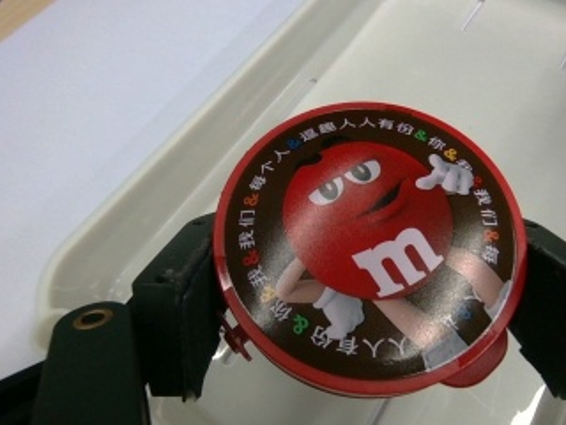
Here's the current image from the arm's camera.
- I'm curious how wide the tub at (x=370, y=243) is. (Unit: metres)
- About 0.056 m
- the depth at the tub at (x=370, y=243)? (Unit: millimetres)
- About 68 mm
